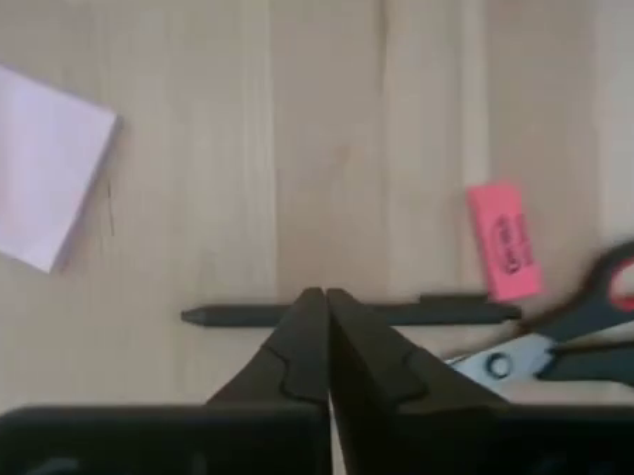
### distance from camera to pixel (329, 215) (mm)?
That's 203 mm.

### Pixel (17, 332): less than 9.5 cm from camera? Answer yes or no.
No

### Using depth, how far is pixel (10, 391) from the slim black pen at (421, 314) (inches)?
Looks like 7.3 in.

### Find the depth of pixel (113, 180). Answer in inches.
Its depth is about 7.7 in.

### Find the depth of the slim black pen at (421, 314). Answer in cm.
Estimated at 20.1 cm.

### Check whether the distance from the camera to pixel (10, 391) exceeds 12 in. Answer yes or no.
No

